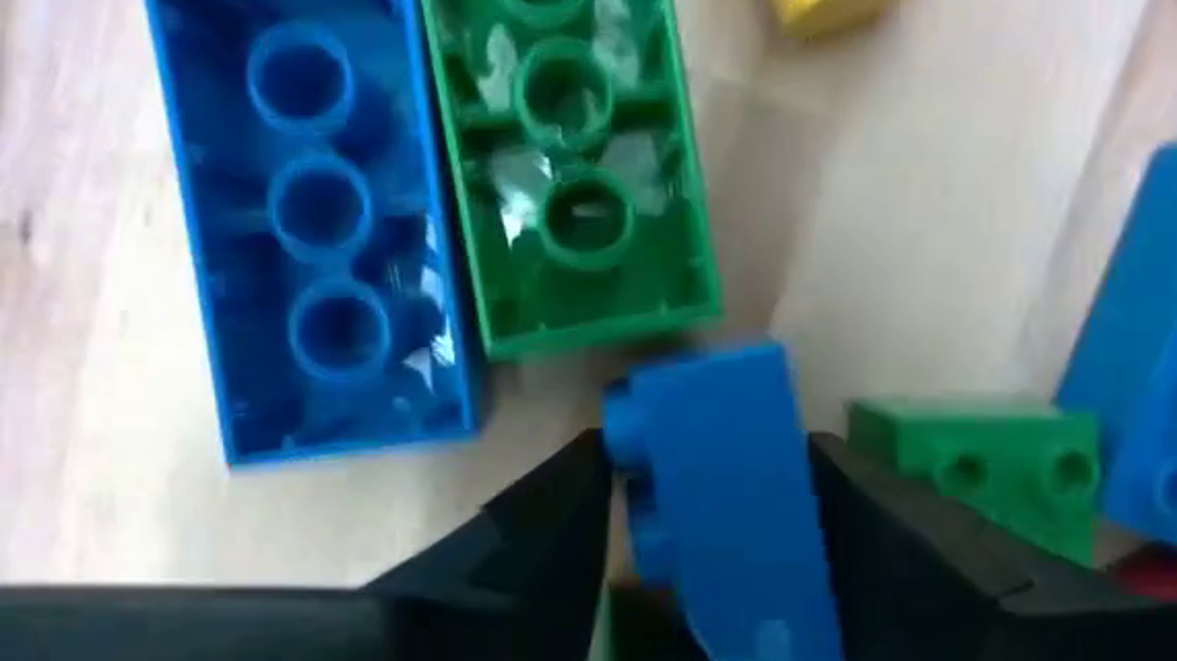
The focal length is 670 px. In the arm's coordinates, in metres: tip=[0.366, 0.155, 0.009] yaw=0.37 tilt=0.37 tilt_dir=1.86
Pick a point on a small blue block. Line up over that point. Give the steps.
Small blue block: at (721, 492)
Going straight down, the gripper lands at: (711, 461)
Error right in the picture: about -0.003 m
Error up in the picture: about 0.001 m
Picture right, in the arm's axes = (cos(yaw), sin(yaw)) = (cos(0.37), sin(0.37)) = (0.932, 0.362)
Picture up, in the arm's axes = (-sin(yaw), cos(yaw)) = (-0.362, 0.932)
Move = error right * picture right + error up * picture up = -0.003 * (0.932, 0.362) + 0.001 * (-0.362, 0.932) = (-0.003, 0.000) m
New position = tip + move = (0.366, 0.155) + (-0.003, 0.000) = (0.363, 0.155) m
Length of the move = sqrt((-0.003)^2 + 0.000^2) = 0.003 m
Lined up to begin with (within 0.02 m)? 0.003 < 0.02, so yes
